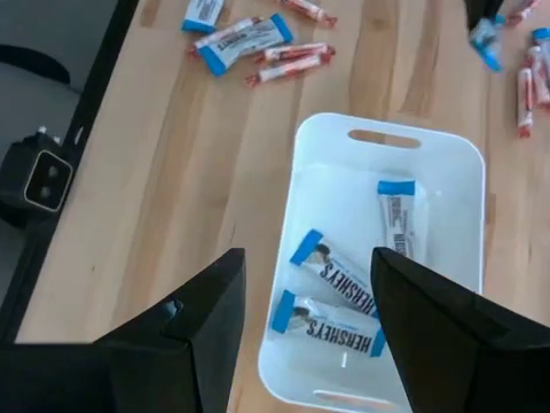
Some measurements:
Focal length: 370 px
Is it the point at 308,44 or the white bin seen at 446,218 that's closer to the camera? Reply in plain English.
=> The white bin seen at 446,218 is closer.
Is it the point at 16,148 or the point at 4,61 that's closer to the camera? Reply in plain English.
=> The point at 16,148 is closer.
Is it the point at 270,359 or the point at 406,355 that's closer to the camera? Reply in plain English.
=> The point at 406,355 is closer.
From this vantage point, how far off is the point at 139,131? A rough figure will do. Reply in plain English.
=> 349 mm.
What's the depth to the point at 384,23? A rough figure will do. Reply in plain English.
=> About 386 mm.
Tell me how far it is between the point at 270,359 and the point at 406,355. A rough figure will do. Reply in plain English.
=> The distance is about 205 mm.
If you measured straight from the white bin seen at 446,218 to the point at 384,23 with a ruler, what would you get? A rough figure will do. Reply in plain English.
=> About 219 mm.
